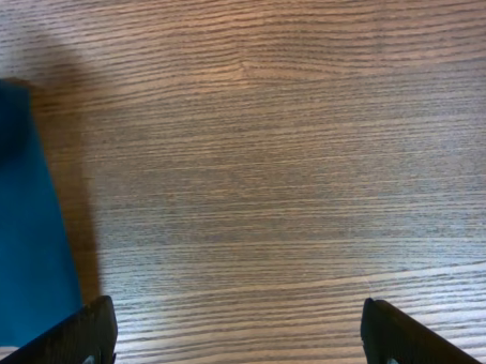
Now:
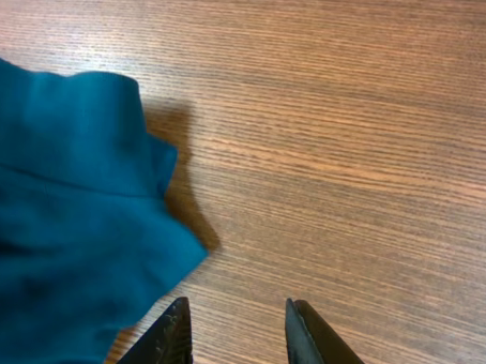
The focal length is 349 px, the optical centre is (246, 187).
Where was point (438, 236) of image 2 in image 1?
[201, 130]
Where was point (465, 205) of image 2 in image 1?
[214, 92]
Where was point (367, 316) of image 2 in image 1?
[168, 228]
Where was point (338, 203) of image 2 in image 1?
[99, 131]
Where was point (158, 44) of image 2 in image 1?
out of view
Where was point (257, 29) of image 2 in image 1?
out of view
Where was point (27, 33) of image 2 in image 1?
out of view
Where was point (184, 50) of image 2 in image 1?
out of view
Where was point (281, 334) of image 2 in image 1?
hidden
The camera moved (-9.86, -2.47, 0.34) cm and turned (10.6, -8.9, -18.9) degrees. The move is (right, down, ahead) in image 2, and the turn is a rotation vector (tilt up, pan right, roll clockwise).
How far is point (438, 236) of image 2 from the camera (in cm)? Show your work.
In image 1: (201, 130)
Lens distortion: small
With the camera's turn undone = (201, 130) rotated by (-10.6, 8.9, 18.9) degrees = (265, 192)
Disparity in x = 265 − 438 = -173 px
Pixels from centre = 265 − 246 = 19 px
Depth = (focal length × move right − pixels from centre × move ahead) / disparity = (349 × (-9.86) − 19 × 0.34) / (-173) = (-3441.14 − 6.46) / (-173) = -3447.6 / (-173) = 19.9 cm
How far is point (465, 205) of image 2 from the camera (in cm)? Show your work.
In image 1: (214, 92)
Lens distortion: small
With the camera's turn undone = (214, 92) rotated by (-10.6, 8.9, 18.9) degrees = (289, 161)
Disparity in x = 289 − 465 = -176 px
Pixels from centre = 289 − 246 = 43 px
Depth = (focal length × move right − pixels from centre × move ahead) / disparity = (349 × (-9.86) − 43 × 0.34) / (-176) = (-3441.14 − 14.62) / (-176) = -3455.76 / (-176) = 19.6 cm
